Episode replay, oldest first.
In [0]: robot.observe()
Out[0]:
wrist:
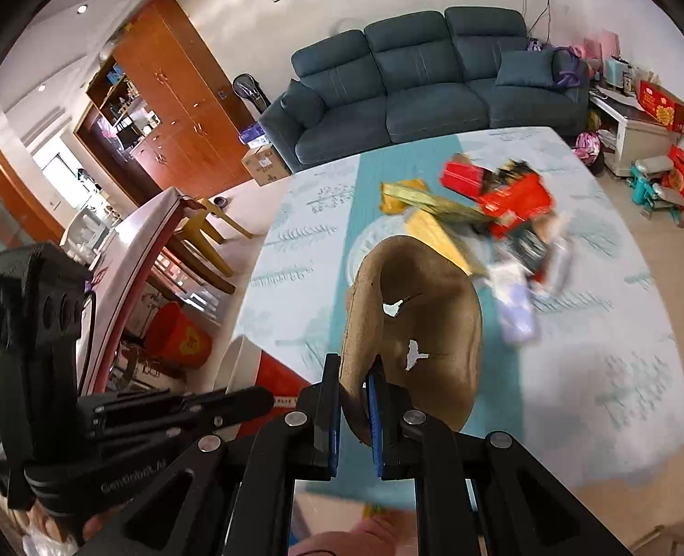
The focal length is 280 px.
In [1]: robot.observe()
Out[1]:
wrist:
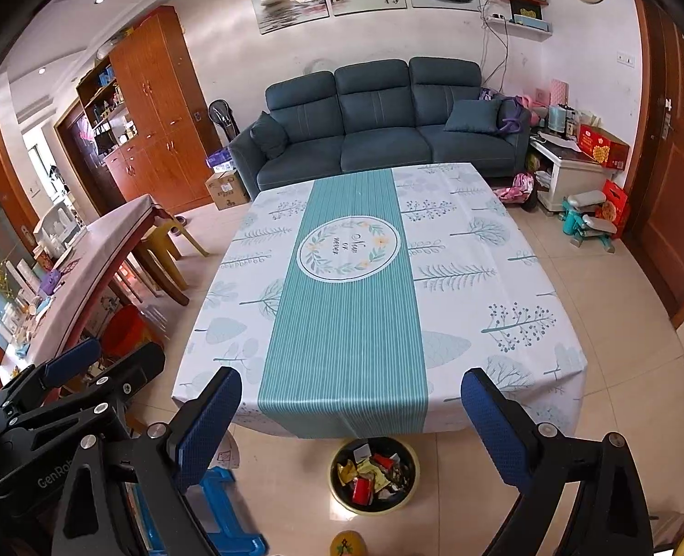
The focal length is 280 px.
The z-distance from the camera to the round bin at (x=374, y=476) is 2.5 feet.
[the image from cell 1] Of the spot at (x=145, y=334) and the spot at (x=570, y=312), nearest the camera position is the spot at (x=570, y=312).
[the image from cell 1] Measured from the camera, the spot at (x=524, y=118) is 5.2 feet away.
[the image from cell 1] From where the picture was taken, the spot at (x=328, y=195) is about 2.7 feet away.
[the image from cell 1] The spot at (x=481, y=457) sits 2.7 feet from the camera.
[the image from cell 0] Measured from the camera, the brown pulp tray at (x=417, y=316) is 0.5 feet away.
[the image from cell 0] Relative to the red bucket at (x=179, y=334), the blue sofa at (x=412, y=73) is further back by 1.4 feet.
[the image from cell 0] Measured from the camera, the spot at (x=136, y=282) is 3.5 feet away.
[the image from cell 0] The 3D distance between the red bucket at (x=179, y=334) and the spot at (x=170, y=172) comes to 8.6 feet.
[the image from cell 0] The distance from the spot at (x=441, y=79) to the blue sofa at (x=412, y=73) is 0.8 feet.
